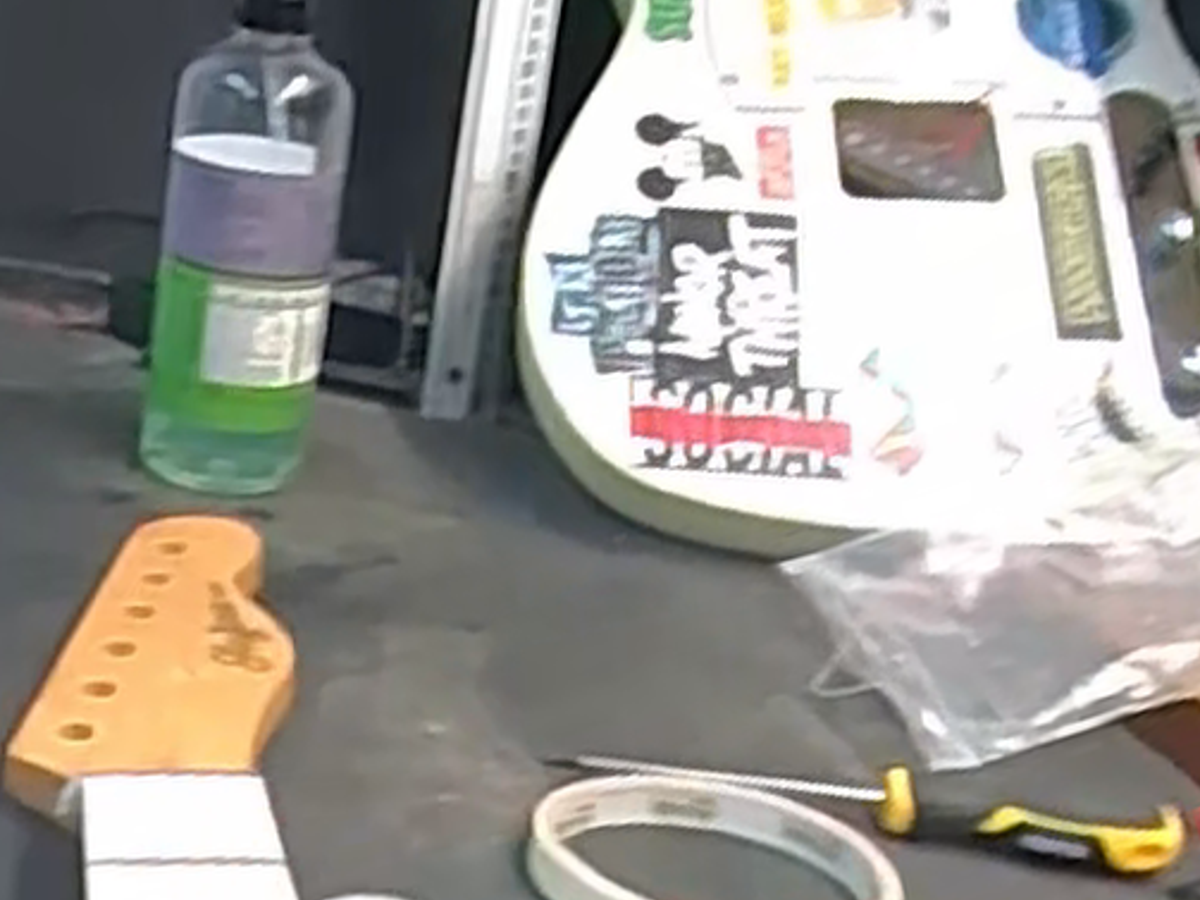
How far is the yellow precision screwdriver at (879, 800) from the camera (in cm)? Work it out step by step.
Edges: (565, 758), (1185, 851)
Real size across the line of sight ≈ 17.8 cm
Size in pixels = √((1185 − 565)² + (851 − 758)²) = 627 px
Focal length ≈ 1800 px
Depth = focal length × real size / size in pixels = 1800 × 17.8 / 627 = 51.1 cm
